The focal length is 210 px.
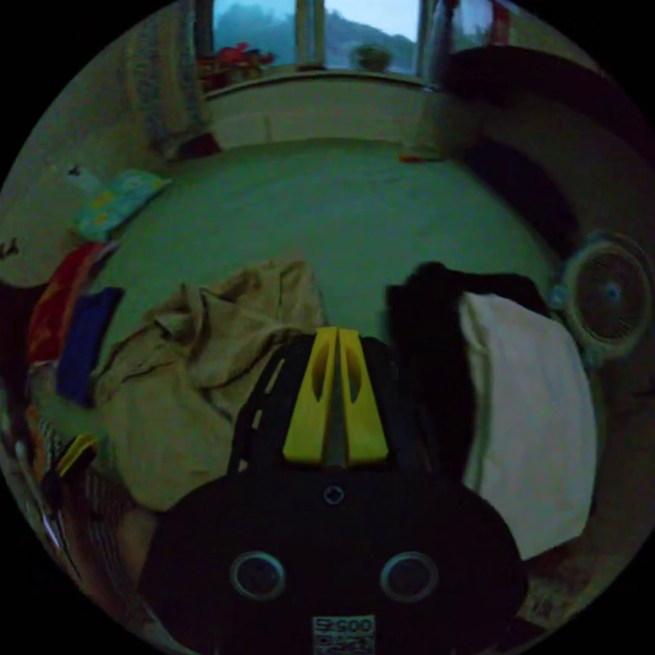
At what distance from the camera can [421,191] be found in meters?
0.728

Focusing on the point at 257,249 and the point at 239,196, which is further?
the point at 239,196

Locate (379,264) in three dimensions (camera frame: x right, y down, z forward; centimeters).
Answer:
(12.8, -15.9, 49.8)

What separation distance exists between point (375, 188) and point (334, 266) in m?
0.497

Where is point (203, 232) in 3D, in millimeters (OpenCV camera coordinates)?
(-447, -344, 642)

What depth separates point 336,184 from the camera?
29.79 inches

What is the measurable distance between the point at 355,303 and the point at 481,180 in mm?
1293

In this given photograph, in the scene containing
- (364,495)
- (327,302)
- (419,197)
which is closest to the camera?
(364,495)

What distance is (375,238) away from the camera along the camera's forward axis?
0.553 meters

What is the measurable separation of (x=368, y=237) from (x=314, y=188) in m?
0.392

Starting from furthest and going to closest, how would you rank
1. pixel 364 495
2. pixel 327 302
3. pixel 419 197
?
1. pixel 419 197
2. pixel 327 302
3. pixel 364 495

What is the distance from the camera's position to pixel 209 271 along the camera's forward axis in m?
0.527

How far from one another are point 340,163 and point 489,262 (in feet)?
2.881

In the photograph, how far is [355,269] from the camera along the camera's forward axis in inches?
19.40

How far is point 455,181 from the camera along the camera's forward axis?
821 mm

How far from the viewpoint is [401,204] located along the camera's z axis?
657mm

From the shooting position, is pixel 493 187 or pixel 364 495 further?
pixel 493 187

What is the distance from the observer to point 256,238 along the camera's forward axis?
58.3 cm

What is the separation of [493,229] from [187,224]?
121.3 cm

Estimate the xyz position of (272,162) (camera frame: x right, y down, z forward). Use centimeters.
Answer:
(-33.2, -95.3, 98.7)

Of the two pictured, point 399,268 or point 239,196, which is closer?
point 399,268

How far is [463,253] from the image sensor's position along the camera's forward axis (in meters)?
0.521

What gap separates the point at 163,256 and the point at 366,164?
3.343ft
